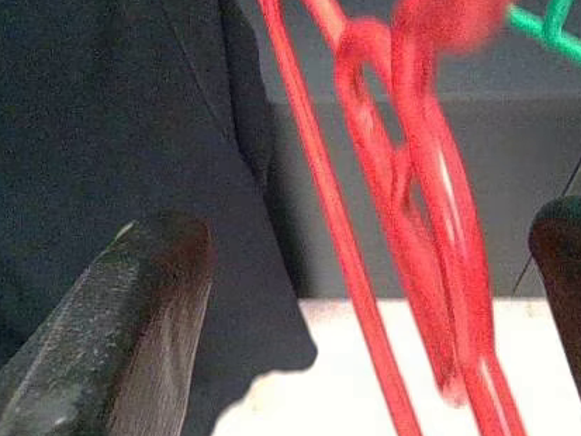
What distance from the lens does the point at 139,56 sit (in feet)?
0.80

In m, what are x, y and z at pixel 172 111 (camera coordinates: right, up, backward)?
(-0.056, 0.051, -0.278)

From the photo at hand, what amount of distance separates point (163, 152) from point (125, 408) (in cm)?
23.6

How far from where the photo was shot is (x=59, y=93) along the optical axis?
223mm

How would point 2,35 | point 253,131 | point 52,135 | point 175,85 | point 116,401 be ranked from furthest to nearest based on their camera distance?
1. point 253,131
2. point 175,85
3. point 52,135
4. point 2,35
5. point 116,401

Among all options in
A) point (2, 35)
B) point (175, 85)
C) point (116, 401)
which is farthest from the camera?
point (175, 85)

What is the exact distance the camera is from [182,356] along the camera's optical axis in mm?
85

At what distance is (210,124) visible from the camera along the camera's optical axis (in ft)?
1.00

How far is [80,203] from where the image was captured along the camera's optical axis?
265mm

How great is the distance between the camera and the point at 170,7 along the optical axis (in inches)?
9.51

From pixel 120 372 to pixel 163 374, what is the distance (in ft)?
0.04

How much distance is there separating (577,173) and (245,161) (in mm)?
258

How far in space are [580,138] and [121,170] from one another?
1.015 ft

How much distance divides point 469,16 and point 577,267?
0.04 meters

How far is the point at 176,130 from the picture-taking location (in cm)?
28.7

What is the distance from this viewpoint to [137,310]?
69 millimetres

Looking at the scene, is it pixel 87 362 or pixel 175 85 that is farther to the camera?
pixel 175 85

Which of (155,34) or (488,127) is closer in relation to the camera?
(155,34)

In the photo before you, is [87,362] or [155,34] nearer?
[87,362]

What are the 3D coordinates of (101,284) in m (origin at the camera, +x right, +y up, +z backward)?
(-0.023, -0.008, -0.072)

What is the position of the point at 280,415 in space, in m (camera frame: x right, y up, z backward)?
(-0.012, -0.276, -0.809)

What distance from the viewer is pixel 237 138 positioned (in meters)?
0.34

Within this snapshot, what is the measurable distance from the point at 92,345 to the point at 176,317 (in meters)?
0.02
